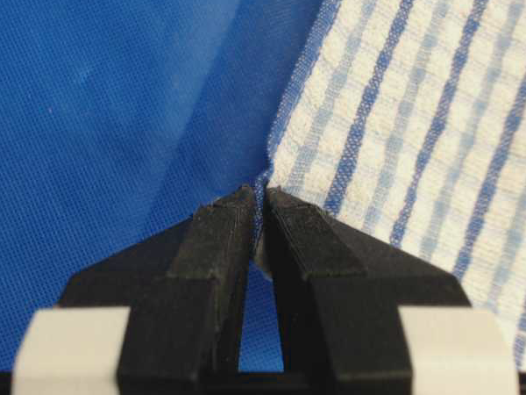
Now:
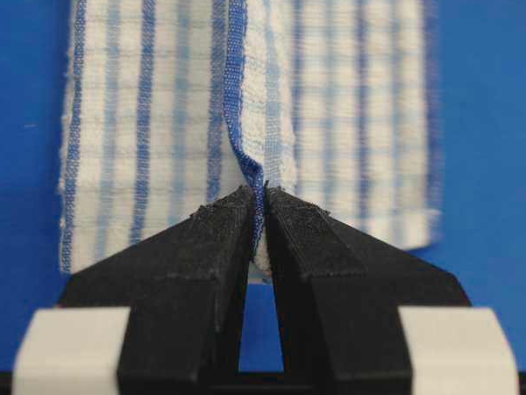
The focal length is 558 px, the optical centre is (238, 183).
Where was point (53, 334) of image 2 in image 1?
on the gripper
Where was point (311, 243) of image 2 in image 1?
on the gripper
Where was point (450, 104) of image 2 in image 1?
out of view
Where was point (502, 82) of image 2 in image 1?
out of view
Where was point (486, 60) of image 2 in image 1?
out of view
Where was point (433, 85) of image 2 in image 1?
out of view
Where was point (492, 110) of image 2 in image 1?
out of view
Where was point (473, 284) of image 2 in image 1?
out of view
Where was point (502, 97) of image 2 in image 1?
out of view
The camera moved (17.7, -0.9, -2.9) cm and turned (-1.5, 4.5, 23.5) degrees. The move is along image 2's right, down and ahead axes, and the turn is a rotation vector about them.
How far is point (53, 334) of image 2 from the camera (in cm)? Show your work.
In image 1: it moves with the camera, so can't triangulate
Estimated depth ≈ 6.9 cm
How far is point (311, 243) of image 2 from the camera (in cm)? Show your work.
In image 1: it moves with the camera, so can't triangulate
Estimated depth ≈ 10.0 cm
